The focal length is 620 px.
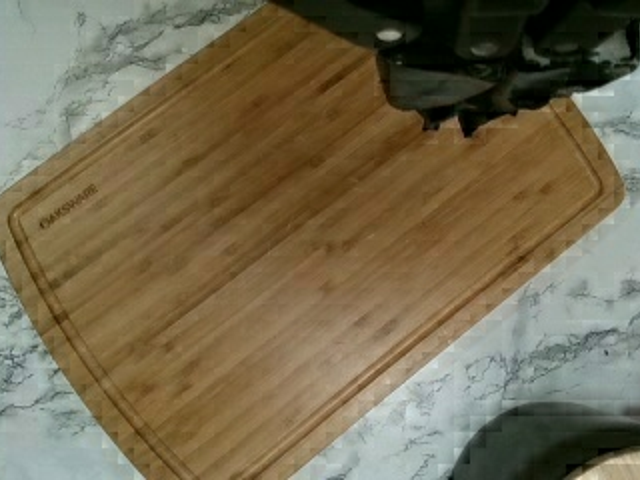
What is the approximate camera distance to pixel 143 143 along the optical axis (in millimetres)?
480

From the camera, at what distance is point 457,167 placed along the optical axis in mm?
464

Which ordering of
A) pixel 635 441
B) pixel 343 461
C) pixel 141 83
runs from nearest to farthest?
pixel 635 441, pixel 343 461, pixel 141 83

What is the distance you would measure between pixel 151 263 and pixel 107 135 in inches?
4.24

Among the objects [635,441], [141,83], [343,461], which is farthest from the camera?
[141,83]

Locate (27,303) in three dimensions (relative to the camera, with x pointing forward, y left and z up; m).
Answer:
(0.466, 0.216, -0.046)

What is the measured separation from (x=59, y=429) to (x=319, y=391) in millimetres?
189

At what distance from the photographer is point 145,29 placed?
1.684ft

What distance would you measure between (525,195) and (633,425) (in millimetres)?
180

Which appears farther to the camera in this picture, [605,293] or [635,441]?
[605,293]

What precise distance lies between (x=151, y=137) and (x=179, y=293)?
123 mm

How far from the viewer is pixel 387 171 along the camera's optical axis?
46.6 centimetres

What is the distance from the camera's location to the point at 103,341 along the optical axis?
45.7 centimetres

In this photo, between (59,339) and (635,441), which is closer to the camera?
(635,441)

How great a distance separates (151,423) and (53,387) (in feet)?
0.257

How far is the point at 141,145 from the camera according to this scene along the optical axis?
480 mm

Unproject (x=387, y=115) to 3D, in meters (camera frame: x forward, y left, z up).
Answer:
(0.473, -0.052, 0.096)

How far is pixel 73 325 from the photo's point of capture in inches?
18.12

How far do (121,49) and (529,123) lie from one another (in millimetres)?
332

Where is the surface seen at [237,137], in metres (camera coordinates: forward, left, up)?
(0.476, 0.064, 0.079)

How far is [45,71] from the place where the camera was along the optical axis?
50.6cm

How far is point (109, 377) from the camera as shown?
45.3 centimetres

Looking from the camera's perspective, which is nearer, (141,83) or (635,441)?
(635,441)
